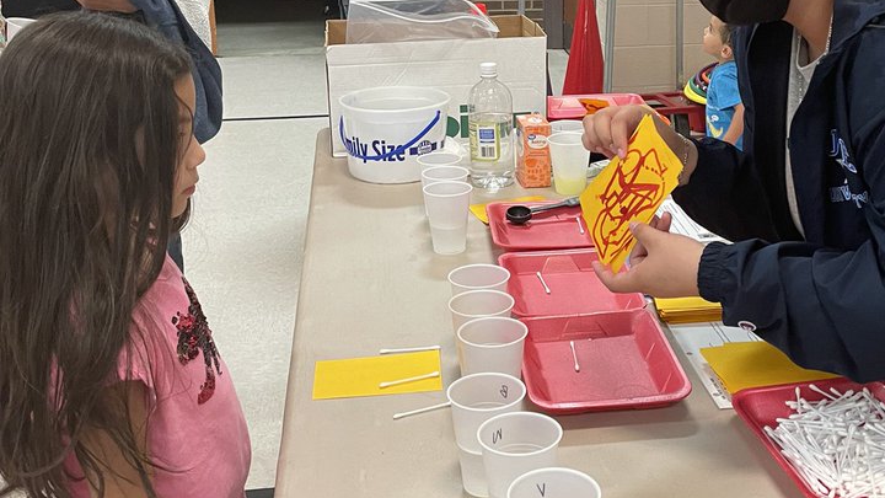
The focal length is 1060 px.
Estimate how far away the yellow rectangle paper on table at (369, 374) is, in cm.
145.5
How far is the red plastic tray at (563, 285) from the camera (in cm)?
172.1
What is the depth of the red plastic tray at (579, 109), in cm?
256.1
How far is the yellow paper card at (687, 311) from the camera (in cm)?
163.7
